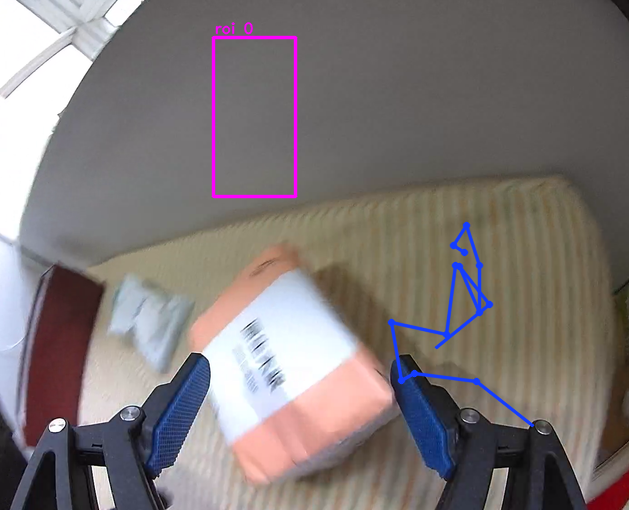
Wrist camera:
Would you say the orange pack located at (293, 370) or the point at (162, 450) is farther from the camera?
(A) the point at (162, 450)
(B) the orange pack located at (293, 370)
(B)
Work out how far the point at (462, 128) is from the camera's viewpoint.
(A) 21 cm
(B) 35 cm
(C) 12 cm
(C)
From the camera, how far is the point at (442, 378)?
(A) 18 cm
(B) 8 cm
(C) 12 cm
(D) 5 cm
(C)
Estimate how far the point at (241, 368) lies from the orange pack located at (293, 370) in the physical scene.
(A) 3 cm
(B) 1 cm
(A)
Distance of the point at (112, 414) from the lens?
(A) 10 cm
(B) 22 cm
(B)
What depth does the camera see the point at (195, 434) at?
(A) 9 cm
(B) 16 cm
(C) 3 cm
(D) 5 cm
(B)
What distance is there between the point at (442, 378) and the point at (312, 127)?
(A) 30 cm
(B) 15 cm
(B)
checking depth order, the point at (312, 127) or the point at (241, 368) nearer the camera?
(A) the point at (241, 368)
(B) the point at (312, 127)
(A)
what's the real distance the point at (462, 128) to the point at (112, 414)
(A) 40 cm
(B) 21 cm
(A)
